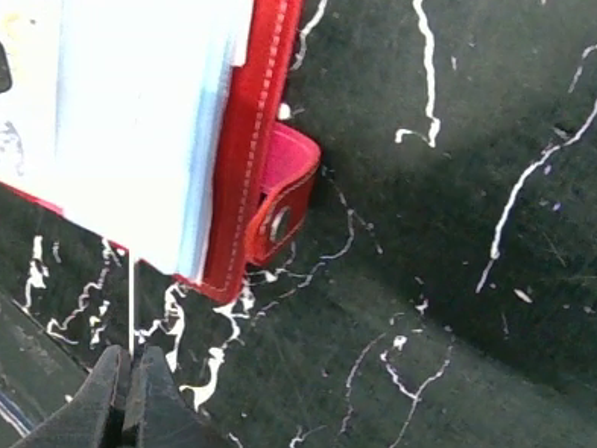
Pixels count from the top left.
Depth of the surface at (x=489, y=413) from the viewer? (Unit: cm) Just the number. 18.6
What depth would a depth sensor at the camera report for the surface at (x=556, y=372)? (Unit: cm) Just the number. 17.5
how far away is the surface at (x=271, y=447) from the camera in this shot
(Unit: cm) Just the number. 23.0
Give the depth of the surface at (x=47, y=195) relative to the camera. (Unit: cm) Just the number. 24.3
How far away from the viewer does the surface at (x=325, y=331) sit? (Unit: cm) Just the number. 20.6
Estimate depth: the surface at (x=553, y=248). (Unit: cm) Just the number. 16.8
Find the distance between the surface at (x=433, y=353) and the camera. (Unit: cm) Just the number. 18.9
Any idea how far the surface at (x=47, y=195) is from the surface at (x=556, y=372)? (Unit: cm) Just the number. 18.0
